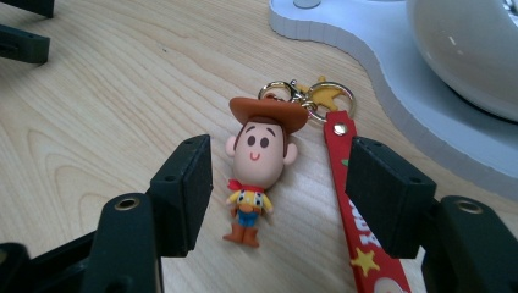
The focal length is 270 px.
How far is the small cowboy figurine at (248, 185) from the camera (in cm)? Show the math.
Actual span ≈ 6.7 cm
Edges: (234, 240), (272, 97)
Span in the image = √((272 − 234)² + (240 − 97)²) = 148 px
Distance from the camera = focal length × actual span / span in the image = 270 × 6.7 / 148 = 12.2 cm
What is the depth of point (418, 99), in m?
0.140
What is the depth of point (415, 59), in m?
0.156
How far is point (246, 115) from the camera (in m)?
0.131
